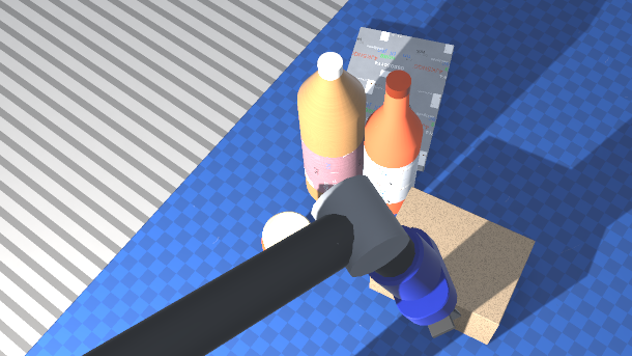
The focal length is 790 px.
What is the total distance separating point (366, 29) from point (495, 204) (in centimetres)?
36.7

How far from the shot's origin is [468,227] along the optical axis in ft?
3.481

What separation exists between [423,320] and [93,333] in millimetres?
577

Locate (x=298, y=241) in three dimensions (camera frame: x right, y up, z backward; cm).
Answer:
(-1.3, -4.8, -59.6)

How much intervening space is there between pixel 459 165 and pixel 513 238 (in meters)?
0.193

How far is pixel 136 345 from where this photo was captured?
51.9 cm

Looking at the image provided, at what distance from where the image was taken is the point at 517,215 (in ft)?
3.841

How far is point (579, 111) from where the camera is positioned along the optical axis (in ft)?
4.091

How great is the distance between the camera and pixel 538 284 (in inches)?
44.14

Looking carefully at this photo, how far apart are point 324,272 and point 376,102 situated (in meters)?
0.682

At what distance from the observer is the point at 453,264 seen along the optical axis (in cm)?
103.9

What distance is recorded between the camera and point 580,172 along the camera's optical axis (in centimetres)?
119.8

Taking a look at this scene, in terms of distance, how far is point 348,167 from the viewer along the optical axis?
1.087 metres

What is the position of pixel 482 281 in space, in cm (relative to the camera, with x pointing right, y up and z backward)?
(21.7, -13.5, -102.6)

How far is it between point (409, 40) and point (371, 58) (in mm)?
72

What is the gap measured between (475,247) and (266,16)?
4.135ft

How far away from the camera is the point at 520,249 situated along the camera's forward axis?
3.426 feet

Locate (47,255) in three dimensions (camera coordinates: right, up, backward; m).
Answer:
(-0.632, -0.183, -1.843)
